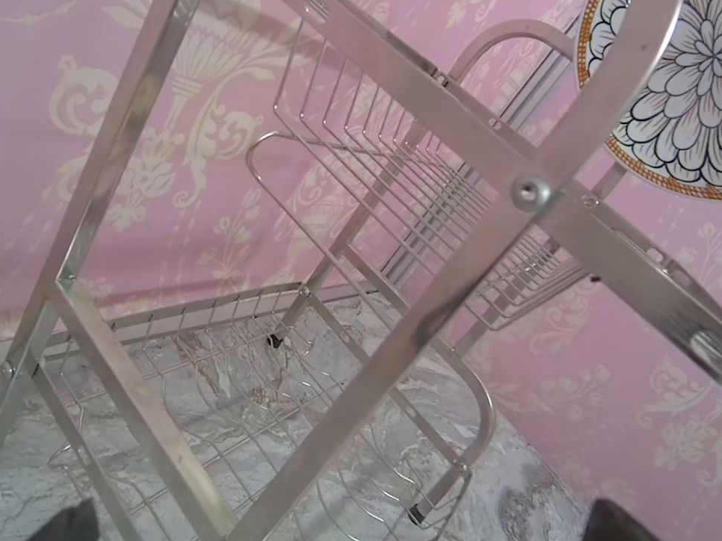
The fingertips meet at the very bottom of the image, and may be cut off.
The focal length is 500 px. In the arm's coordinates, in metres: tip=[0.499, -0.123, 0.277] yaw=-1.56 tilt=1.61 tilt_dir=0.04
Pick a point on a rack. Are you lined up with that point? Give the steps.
Rack: at (273, 487)
Where the gripper would land if it went straight down: below the image
Gap right in the image: about 0.023 m
Gap up in the image: about 0.082 m
Image right, in the arm's axes = (cos(yaw), sin(yaw)) = (cos(-1.56), sin(-1.56)) = (0.011, -1.000)
Image up, in the arm's axes = (-sin(yaw), cos(yaw)) = (1.000, 0.011)
Move = gap right * image right + gap up * image up = 0.023 * (0.011, -1.000) + 0.082 * (1.000, 0.011) = (0.082, -0.022) m
Target = tip + move = (0.499, -0.123) + (0.082, -0.022) = (0.581, -0.145) m
Length of the move = sqrt(0.082^2 + (-0.022)^2) = 0.085 m
Lined up (within 0.02 m)? 0.085 >= 0.02, so no
